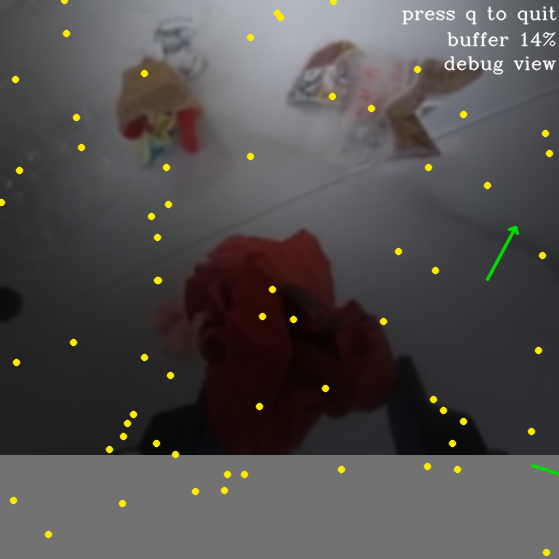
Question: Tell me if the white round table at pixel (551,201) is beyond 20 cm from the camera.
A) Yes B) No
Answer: A

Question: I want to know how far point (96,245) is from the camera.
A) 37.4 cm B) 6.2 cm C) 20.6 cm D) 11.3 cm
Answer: A

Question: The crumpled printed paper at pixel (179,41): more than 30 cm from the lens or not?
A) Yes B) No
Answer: A

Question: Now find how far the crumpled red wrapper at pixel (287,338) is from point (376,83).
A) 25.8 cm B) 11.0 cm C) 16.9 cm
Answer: A

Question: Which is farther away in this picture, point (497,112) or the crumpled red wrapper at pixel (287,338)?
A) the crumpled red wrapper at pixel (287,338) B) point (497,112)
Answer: B

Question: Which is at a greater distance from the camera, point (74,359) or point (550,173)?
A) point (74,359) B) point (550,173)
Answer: A

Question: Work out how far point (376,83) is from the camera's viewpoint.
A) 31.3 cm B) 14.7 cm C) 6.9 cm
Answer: A

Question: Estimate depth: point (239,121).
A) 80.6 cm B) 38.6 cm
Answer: B

